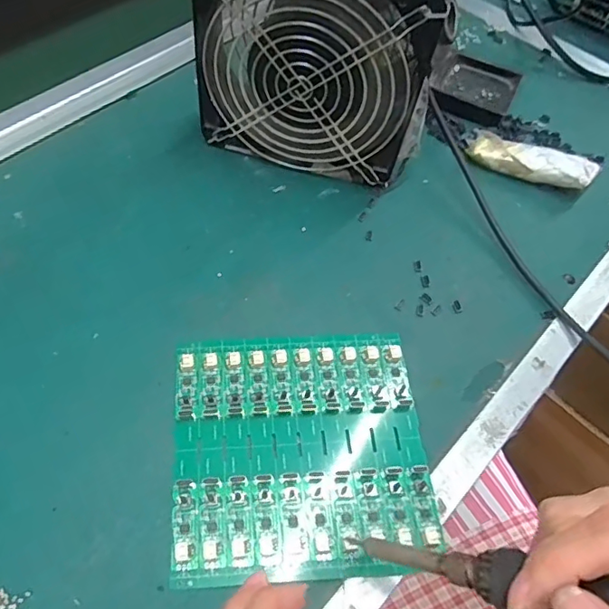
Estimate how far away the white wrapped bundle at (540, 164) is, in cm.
41.1
